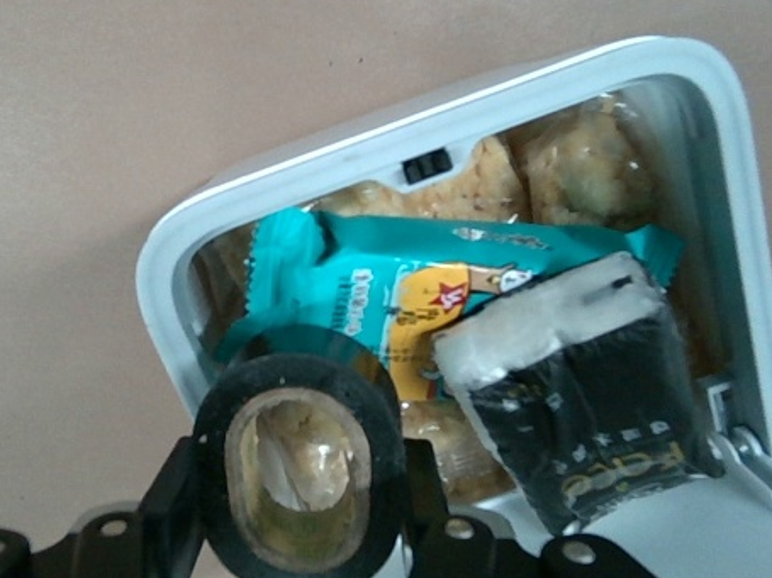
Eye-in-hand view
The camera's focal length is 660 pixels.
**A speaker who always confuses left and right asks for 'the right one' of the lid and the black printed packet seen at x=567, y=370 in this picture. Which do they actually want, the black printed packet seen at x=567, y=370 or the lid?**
the black printed packet

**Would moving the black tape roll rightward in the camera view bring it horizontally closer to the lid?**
yes

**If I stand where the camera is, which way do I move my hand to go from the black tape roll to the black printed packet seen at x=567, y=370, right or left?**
right

